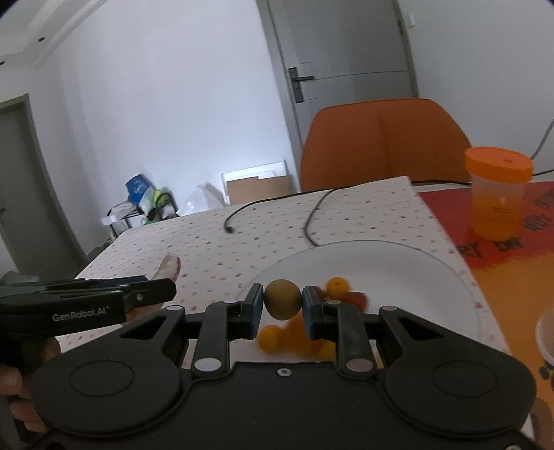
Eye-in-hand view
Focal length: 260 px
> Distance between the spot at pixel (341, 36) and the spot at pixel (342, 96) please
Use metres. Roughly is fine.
0.4
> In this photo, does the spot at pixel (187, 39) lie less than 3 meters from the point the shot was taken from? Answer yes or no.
yes
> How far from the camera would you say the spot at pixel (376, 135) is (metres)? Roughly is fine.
0.6
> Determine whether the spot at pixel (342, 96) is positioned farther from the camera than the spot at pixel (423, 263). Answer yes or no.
yes
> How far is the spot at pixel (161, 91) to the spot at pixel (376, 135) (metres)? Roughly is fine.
1.6
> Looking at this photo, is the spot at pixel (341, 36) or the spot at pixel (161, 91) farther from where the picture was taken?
spot at pixel (161, 91)
